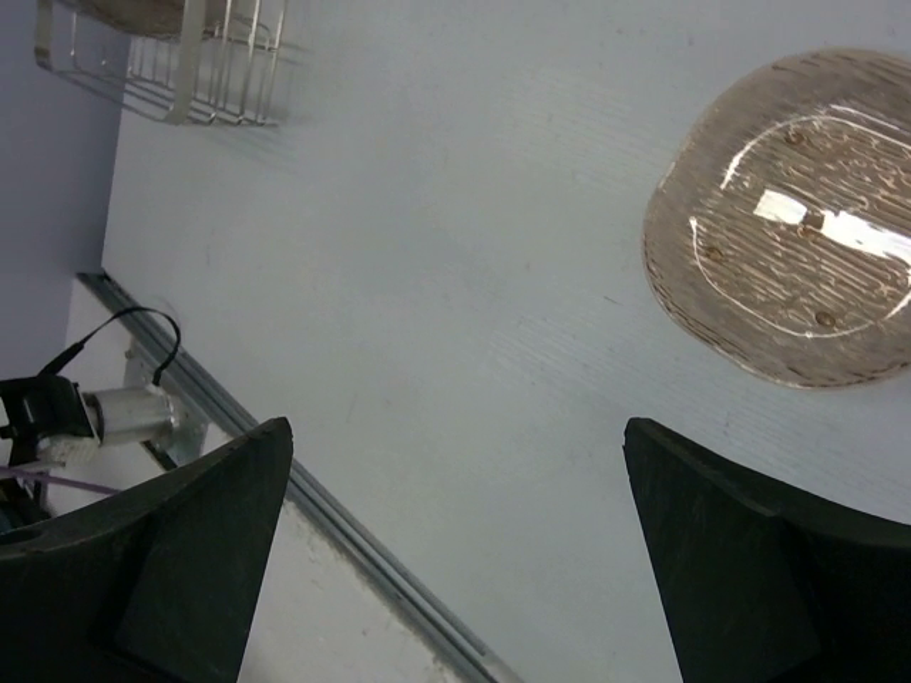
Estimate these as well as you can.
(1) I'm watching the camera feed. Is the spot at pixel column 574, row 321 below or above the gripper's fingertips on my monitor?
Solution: above
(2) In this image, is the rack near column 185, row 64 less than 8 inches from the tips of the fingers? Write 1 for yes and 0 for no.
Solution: 0
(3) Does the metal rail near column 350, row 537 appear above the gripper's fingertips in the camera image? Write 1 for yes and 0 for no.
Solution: 0
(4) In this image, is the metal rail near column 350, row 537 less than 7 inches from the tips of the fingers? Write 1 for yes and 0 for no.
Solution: 0
